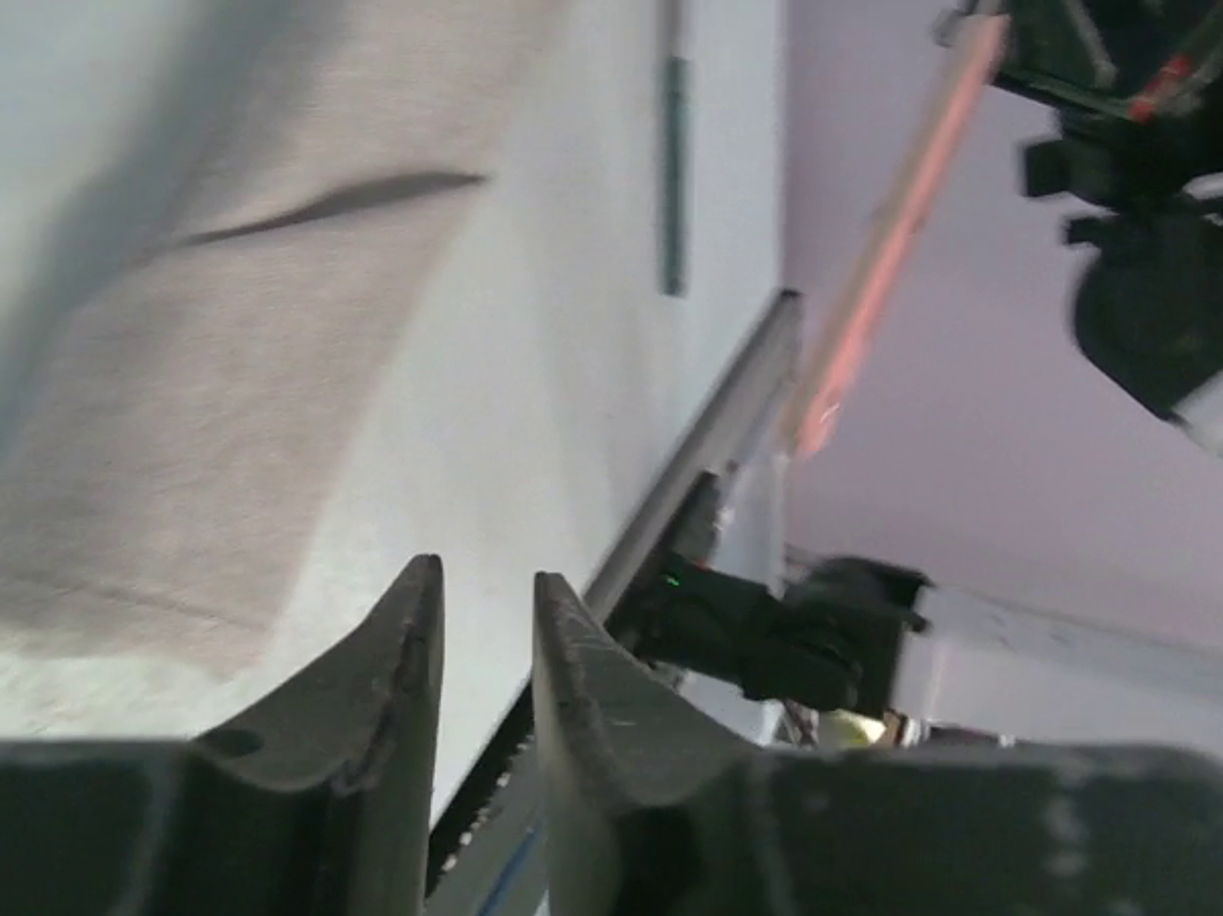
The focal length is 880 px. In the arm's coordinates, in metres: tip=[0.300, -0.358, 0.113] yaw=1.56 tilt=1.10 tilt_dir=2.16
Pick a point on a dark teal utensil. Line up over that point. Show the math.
Dark teal utensil: pixel (673, 171)
Going straight down, the gripper lands at: (191, 507)
Offset right in the picture ≈ 0.325 m
Offset up in the picture ≈ 0.065 m
Picture right, in the arm's axes = (cos(yaw), sin(yaw)) = (cos(1.56), sin(1.56)) = (0.011, 1.000)
Picture up, in the arm's axes = (-sin(yaw), cos(yaw)) = (-1.000, 0.011)
Move = offset right · picture right + offset up · picture up = 0.325 · (0.011, 1.000) + 0.065 · (-1.000, 0.011) = (-0.061, 0.326) m
Target = tip + move = (0.300, -0.358) + (-0.061, 0.326) = (0.239, -0.032) m
Length of the move = √((-0.061)² + 0.326²) = 0.332 m
Lined up already (within 0.02 m)? 0.332 ≥ 0.02, so no
